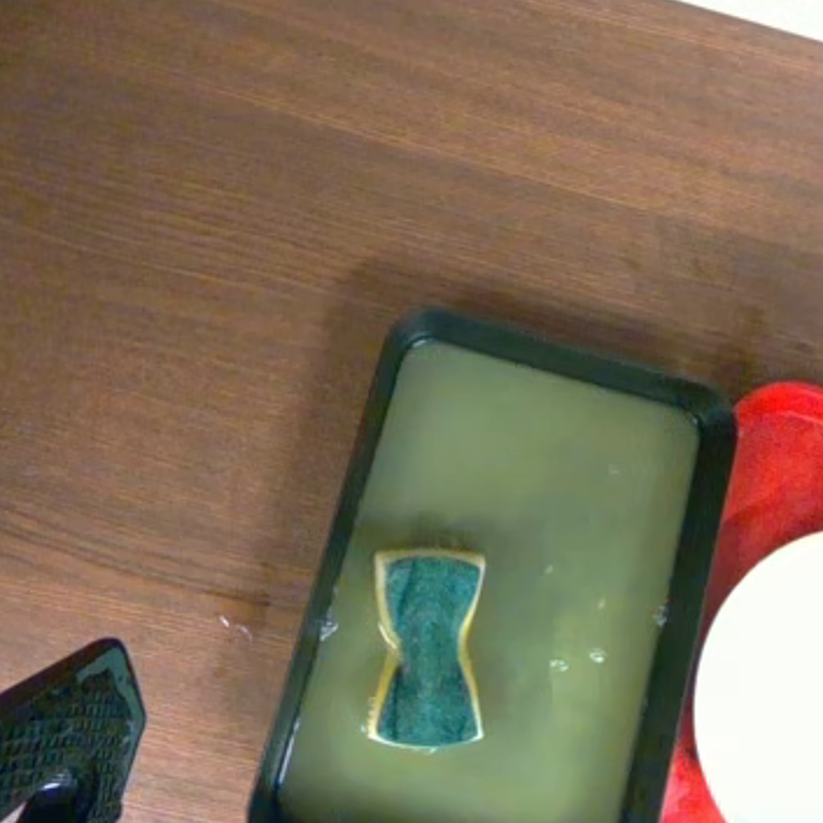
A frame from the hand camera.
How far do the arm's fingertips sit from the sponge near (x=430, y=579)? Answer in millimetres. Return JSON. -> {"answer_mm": 285}
